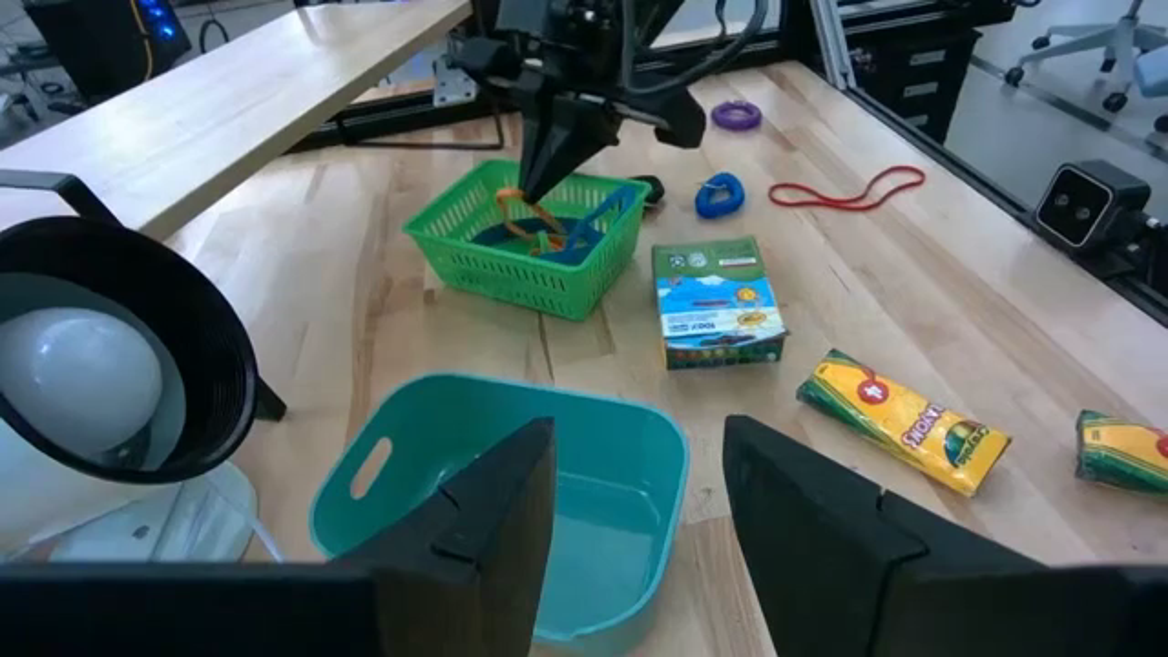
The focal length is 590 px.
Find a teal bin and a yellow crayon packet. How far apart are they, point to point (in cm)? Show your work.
Teal bin: pixel (448, 413), depth ~ 31.0 cm
Yellow crayon packet: pixel (931, 437), depth ~ 28.9 cm
Gap across the image ~ 24.3 cm
Depth gap = 31.0 - 28.9 = 2.1 cm
Total distance = sqrt(gap across the image**2 + depth gap**2) = sqrt(24.3**2 + 2.1**2) = 24.4 cm
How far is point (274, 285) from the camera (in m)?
0.490
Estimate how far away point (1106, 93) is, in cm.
234.8
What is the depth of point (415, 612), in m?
0.041
